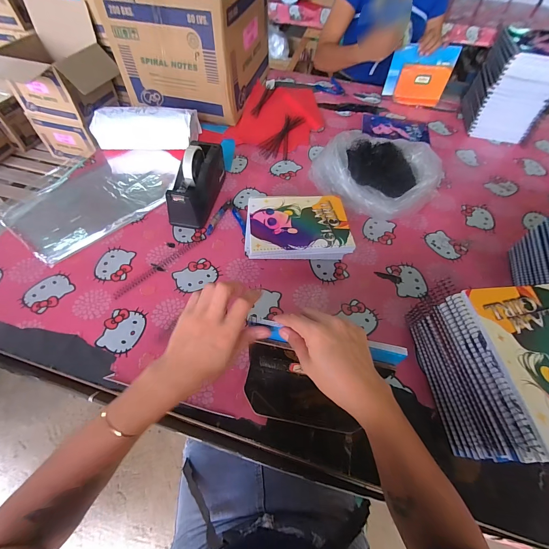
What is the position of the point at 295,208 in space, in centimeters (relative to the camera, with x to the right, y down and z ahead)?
(4.4, -13.8, 60.2)

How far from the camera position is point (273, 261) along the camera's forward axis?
610 millimetres

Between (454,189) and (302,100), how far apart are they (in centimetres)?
57.6

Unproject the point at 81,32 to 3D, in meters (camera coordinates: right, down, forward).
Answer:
(-1.199, -1.501, 1.787)

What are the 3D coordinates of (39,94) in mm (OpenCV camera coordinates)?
(-1381, -1060, 1694)

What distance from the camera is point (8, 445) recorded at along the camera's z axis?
46.71 inches

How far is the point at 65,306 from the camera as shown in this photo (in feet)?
1.767

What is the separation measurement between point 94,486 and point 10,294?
1.433 feet

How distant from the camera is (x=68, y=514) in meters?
0.299

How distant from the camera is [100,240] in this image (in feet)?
2.072

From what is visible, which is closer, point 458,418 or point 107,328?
point 458,418

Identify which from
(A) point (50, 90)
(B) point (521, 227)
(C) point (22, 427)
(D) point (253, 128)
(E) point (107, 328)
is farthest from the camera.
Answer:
(A) point (50, 90)

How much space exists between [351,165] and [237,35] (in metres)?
0.515

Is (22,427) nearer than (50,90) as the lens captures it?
Yes

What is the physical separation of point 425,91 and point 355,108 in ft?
0.844

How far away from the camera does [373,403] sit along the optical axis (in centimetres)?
28.7

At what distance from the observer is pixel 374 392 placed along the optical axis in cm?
28.8

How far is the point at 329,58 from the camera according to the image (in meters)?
1.100

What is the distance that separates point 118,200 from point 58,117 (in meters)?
1.706

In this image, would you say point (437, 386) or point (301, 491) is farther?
point (301, 491)

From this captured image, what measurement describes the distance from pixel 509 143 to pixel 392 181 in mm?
548

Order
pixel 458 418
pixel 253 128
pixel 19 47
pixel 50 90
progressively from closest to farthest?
pixel 458 418
pixel 253 128
pixel 50 90
pixel 19 47

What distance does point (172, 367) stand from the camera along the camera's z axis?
12.45 inches
